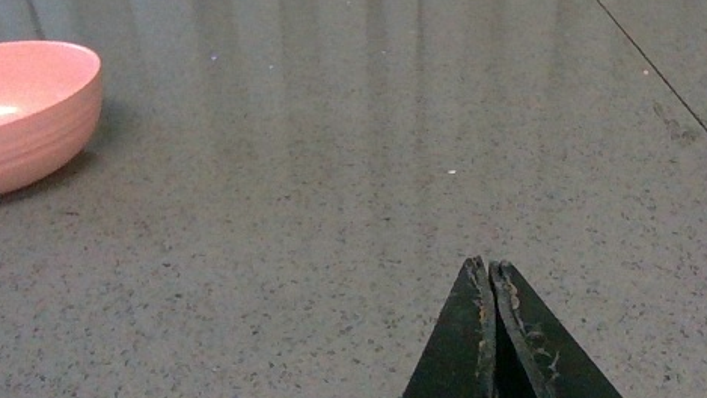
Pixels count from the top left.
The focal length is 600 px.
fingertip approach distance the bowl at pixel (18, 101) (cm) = 27
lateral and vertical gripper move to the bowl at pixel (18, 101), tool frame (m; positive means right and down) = -0.27, 0.11
